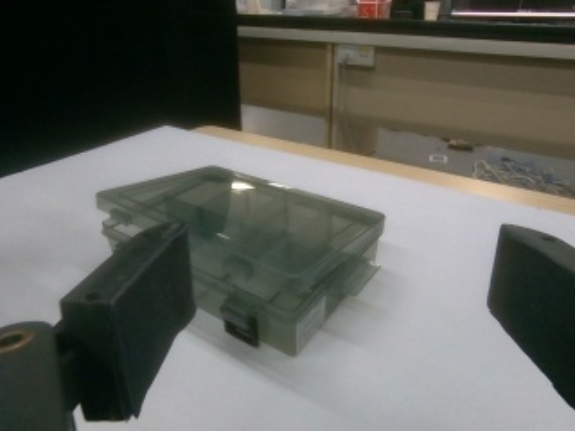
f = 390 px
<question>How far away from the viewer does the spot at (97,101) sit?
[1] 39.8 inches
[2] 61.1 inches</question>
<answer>1</answer>
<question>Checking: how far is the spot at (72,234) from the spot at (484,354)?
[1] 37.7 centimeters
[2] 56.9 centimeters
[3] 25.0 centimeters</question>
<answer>1</answer>
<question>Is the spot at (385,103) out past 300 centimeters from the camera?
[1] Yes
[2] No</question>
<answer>2</answer>
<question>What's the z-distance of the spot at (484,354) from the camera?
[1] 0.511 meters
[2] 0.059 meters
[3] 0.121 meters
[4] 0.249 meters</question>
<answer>4</answer>
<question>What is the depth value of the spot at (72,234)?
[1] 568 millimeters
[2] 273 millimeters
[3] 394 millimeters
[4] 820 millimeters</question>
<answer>3</answer>
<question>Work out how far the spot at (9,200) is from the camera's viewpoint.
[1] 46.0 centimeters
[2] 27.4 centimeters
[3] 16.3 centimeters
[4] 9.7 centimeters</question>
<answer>1</answer>
